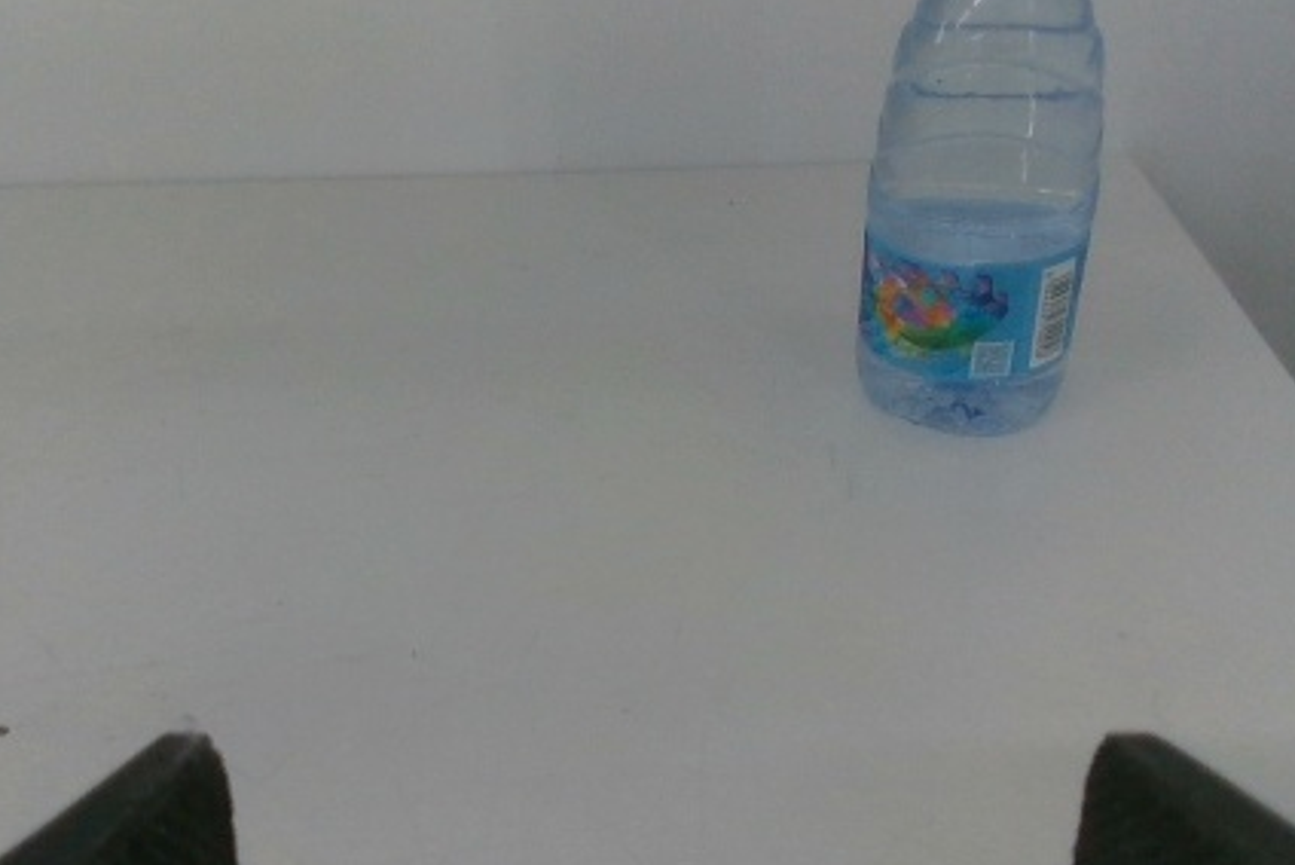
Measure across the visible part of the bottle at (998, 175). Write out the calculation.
Actual size ~ 6.4 cm
Opposite edges: (873, 167), (1098, 183)
Size in pixels = sqrt((1098 - 873)**2 + (183 - 167)**2) = 226 px
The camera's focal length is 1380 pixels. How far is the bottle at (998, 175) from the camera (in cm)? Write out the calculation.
Depth = focal length * actual size / size in pixels = 1380 * 6.4 / 226 = 39.1 cm
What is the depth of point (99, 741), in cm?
34.4
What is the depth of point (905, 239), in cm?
41.0
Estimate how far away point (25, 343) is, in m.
0.507
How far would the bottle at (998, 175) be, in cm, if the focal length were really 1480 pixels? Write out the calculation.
Depth = focal length * actual size / size in pixels = 1480 * 6.4 / 226 = 41.9 cm
